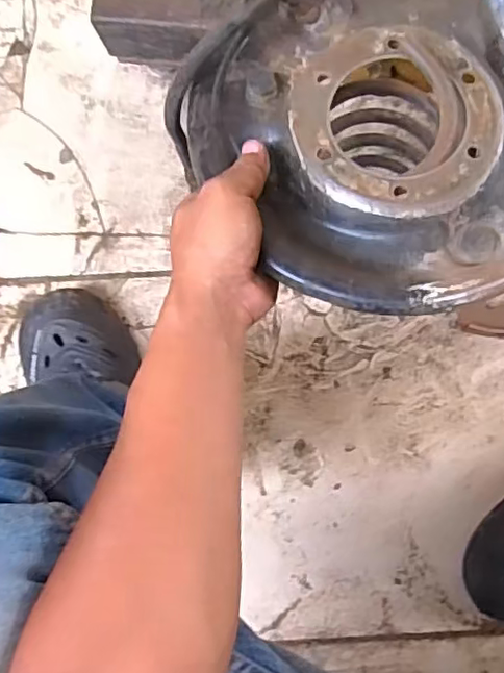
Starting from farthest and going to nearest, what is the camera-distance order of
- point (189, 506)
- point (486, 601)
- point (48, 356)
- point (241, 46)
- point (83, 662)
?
point (48, 356)
point (486, 601)
point (241, 46)
point (189, 506)
point (83, 662)

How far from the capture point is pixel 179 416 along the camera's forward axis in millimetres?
333

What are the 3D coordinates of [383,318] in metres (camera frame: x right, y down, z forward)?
(0.149, -0.020, 0.705)

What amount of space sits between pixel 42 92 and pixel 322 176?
50.0cm

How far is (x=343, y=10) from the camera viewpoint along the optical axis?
0.439 meters

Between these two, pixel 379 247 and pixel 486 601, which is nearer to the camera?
pixel 379 247

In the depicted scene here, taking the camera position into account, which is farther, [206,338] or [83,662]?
[206,338]

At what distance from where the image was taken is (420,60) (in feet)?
1.372

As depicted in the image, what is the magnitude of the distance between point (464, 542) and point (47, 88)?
70.2 cm

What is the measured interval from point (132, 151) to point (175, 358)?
1.583ft

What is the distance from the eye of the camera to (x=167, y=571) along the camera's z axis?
293 millimetres

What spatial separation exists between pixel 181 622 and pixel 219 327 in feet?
0.507

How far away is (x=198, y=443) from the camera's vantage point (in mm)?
328

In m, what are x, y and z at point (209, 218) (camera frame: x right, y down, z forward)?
(-0.023, -0.067, 0.370)

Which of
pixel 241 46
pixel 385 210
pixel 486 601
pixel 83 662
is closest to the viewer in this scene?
pixel 83 662

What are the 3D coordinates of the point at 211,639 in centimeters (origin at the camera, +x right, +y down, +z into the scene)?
(-1.7, 13.4, 28.5)

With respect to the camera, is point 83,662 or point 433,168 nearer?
point 83,662

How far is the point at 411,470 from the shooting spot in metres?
0.681

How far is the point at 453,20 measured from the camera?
438 millimetres

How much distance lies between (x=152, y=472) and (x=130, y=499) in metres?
0.016

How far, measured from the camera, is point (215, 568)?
0.298 meters

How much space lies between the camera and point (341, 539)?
68.1 cm

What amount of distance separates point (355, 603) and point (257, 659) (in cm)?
35.8
